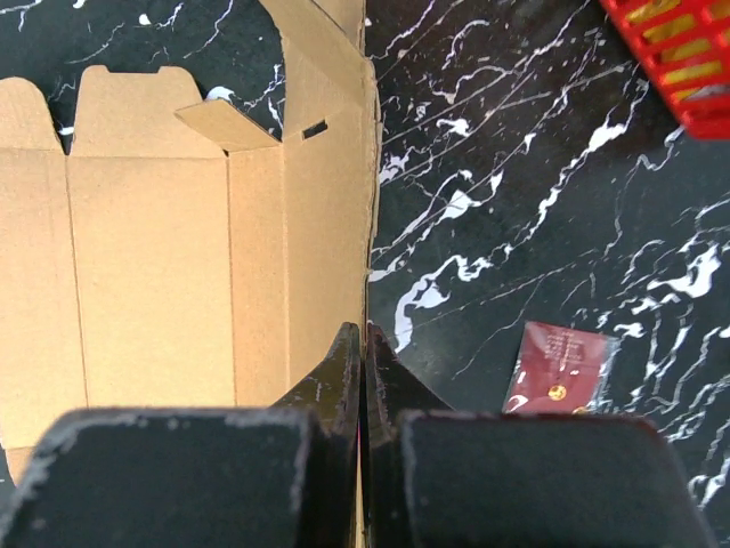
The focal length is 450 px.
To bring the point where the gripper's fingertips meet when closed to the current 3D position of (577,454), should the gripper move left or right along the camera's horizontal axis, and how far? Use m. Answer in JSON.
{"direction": "right", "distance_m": 0.017}

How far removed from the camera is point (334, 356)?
0.363 ft

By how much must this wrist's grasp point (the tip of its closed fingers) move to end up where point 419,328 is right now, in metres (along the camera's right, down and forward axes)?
(0.034, 0.013, 0.145)

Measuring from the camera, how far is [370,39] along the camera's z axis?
26.4cm

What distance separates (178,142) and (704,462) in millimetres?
437

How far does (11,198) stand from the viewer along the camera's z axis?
9.65 inches

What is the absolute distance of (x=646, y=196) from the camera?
11.93 inches

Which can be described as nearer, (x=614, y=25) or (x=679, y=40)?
(x=679, y=40)

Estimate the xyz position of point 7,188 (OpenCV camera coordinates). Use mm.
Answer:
(-200, -50, 244)

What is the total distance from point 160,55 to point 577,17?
0.254 metres

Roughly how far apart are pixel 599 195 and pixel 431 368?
0.161 metres

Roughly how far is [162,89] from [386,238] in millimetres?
155

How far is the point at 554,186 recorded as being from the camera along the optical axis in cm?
29.3

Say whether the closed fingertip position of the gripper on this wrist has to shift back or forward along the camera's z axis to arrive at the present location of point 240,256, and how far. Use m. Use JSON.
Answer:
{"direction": "forward", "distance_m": 0.114}

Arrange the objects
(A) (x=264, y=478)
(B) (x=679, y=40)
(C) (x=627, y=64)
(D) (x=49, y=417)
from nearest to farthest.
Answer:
(A) (x=264, y=478) → (B) (x=679, y=40) → (D) (x=49, y=417) → (C) (x=627, y=64)

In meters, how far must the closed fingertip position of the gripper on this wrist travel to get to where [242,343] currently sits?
0.143

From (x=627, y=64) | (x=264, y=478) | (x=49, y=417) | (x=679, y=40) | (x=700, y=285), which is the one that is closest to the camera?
(x=264, y=478)

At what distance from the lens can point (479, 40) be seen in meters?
0.273

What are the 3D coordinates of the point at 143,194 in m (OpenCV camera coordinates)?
(-0.129, -0.048, 0.253)

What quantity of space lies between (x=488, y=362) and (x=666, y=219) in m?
0.159

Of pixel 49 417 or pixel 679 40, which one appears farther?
pixel 49 417

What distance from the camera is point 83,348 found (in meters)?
0.259

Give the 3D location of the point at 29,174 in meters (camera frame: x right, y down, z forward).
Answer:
(-0.189, -0.058, 0.245)

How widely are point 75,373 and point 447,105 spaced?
0.276 metres

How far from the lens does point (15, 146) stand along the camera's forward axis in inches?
9.56

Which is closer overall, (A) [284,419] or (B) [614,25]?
(A) [284,419]

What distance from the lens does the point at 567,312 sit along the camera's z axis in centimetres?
30.7
